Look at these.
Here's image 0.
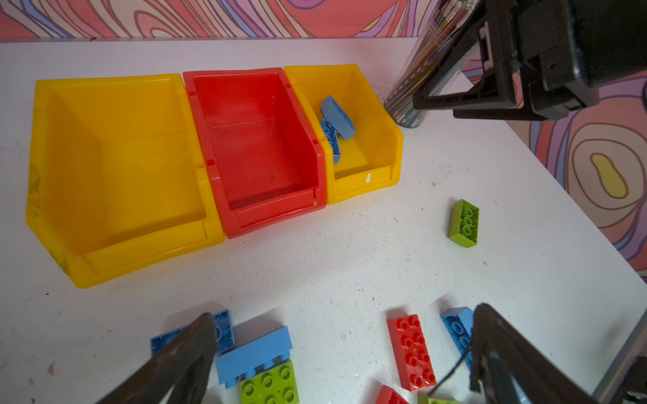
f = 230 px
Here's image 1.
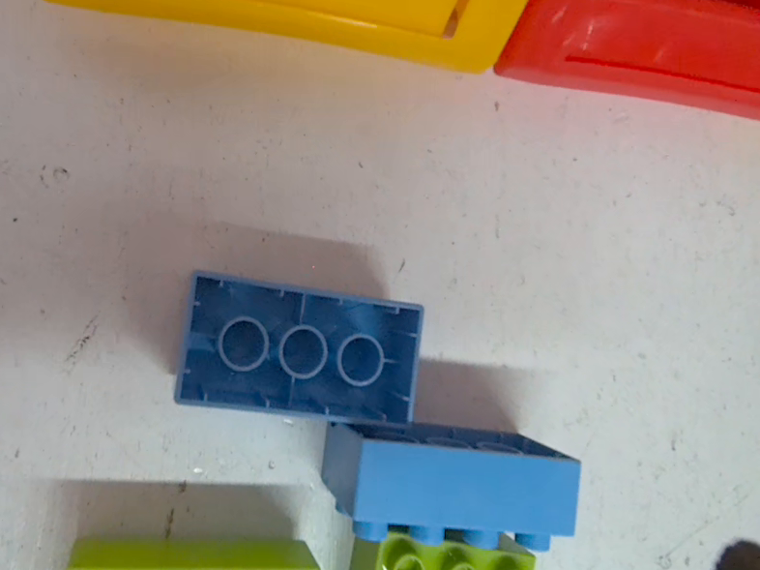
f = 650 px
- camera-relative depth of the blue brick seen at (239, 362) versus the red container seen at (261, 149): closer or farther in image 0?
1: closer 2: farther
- 1
